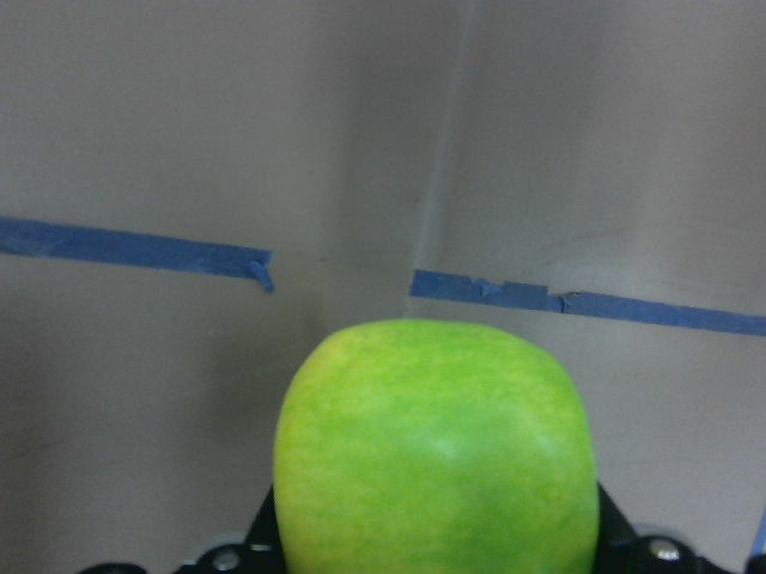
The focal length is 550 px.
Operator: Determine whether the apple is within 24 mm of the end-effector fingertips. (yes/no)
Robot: no
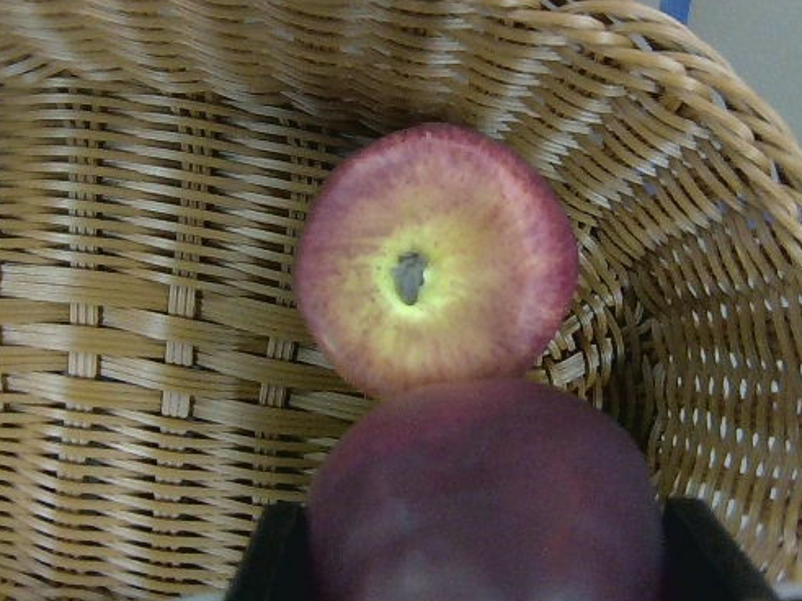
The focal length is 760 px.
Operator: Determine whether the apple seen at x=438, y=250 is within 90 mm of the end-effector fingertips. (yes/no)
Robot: yes
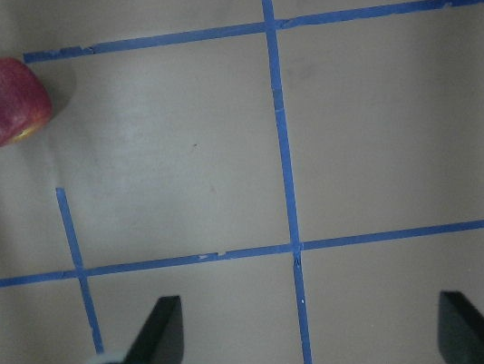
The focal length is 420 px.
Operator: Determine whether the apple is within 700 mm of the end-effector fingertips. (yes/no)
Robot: yes
